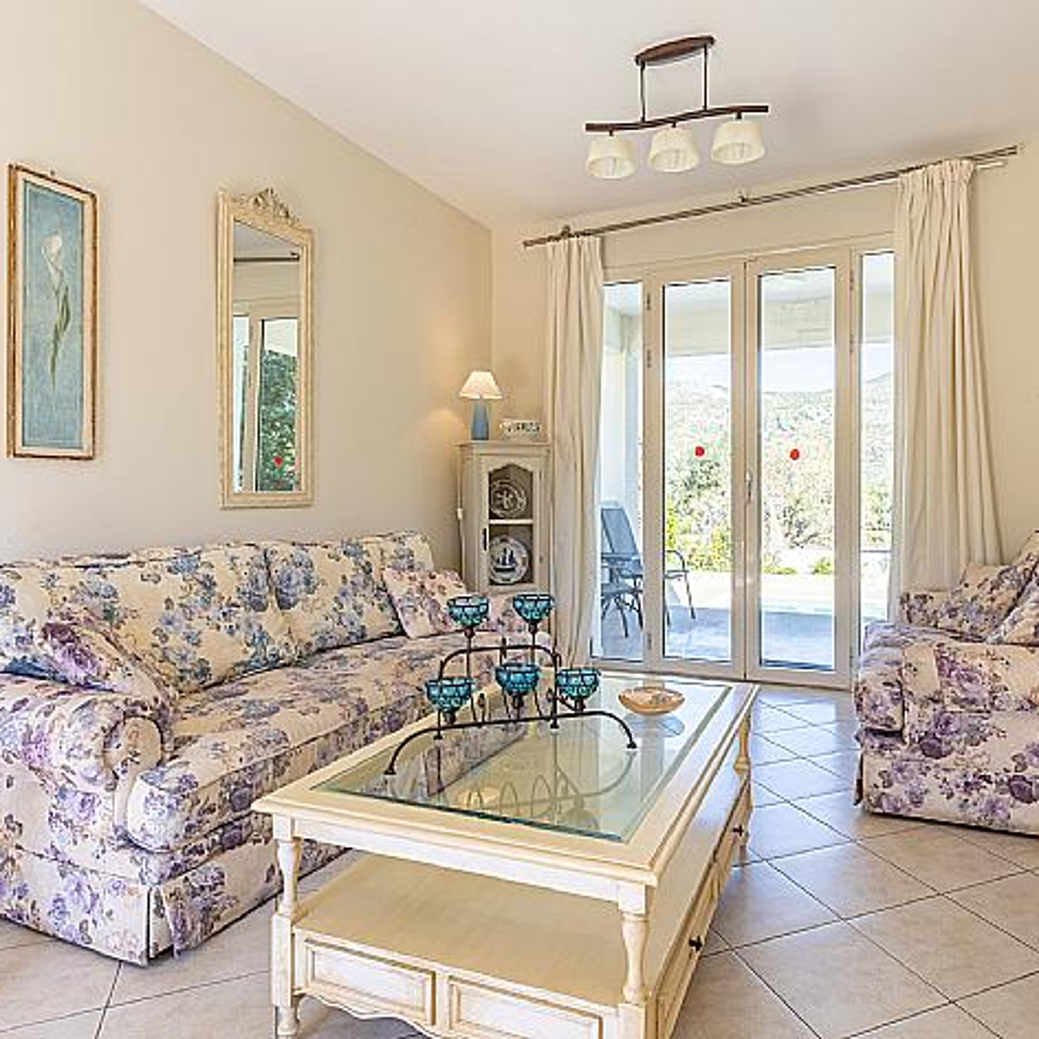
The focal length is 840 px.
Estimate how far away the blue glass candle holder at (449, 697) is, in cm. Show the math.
Edges: (424, 687), (474, 687)
Actual span ≈ 11.8 cm
Span in pixels = 474 - 424 = 50 px
Depth = focal length * actual span / span in pixels = 840 * 11.8 / 50 = 198.2 cm
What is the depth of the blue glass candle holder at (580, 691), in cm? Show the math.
Edges: (554, 683), (600, 683)
Actual span ≈ 12.1 cm
Span in pixels = 600 - 554 = 46 px
Depth = focal length * actual span / span in pixels = 840 * 12.1 / 46 = 221.0 cm
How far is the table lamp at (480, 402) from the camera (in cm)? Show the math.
Edges: (471, 371), (488, 439)
Actual span ≈ 38.7 cm
Span in pixels = sqrt((488 - 471)^2 + (439 - 371)^2) = 70 px
Depth = focal length * actual span / span in pixels = 840 * 38.7 / 70 = 464.4 cm
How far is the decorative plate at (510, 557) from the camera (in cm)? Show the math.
Edges: (509, 535), (509, 585)
Actual span ≈ 29.1 cm
Span in pixels = 585 - 535 = 50 px
Depth = focal length * actual span / span in pixels = 840 * 29.1 / 50 = 488.9 cm
